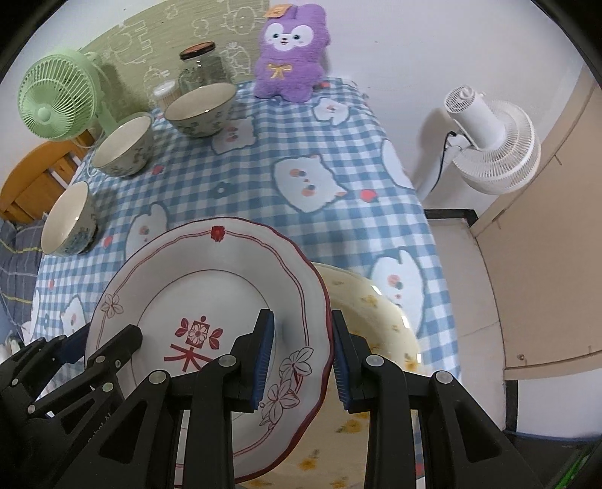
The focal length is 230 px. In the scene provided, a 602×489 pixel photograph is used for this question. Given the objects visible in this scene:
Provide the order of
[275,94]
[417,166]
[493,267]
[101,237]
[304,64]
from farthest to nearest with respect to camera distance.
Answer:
[493,267]
[417,166]
[275,94]
[304,64]
[101,237]

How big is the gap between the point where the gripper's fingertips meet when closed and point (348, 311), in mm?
66

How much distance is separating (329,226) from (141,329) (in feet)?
0.698

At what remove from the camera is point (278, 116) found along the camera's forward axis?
0.351 meters

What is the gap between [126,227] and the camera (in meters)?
0.270

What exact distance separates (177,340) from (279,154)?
0.902ft

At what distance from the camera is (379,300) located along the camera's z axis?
0.184 m

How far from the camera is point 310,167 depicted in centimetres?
29.7

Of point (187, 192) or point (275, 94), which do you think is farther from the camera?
point (275, 94)

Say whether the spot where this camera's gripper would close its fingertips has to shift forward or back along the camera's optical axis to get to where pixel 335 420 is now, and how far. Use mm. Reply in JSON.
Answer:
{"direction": "forward", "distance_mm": 28}

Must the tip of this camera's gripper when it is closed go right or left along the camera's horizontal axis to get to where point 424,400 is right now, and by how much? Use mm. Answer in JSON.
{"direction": "right", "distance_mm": 45}

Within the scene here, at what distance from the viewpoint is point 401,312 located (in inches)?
7.19

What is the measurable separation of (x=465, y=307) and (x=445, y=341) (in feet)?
3.259

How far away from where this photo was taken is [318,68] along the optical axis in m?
0.321

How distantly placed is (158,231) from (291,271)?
228 millimetres

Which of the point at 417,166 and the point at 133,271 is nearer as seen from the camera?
the point at 133,271

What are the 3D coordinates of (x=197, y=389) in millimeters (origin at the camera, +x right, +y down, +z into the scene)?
(-33, 43, 62)

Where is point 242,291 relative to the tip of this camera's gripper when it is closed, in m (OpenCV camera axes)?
(-0.036, -0.016, 0.012)

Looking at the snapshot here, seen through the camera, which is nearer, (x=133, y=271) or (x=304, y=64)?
(x=133, y=271)

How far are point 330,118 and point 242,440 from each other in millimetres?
420

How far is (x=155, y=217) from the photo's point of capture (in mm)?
273

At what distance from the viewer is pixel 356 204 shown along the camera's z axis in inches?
10.64

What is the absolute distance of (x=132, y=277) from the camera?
0.141 m

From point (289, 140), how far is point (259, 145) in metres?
0.047

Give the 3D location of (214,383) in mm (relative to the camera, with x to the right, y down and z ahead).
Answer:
(-28, 42, 65)

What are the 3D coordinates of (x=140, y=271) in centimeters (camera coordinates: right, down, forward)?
(-11.8, 1.0, 14.4)

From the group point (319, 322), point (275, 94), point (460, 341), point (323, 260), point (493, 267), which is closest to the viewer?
point (319, 322)
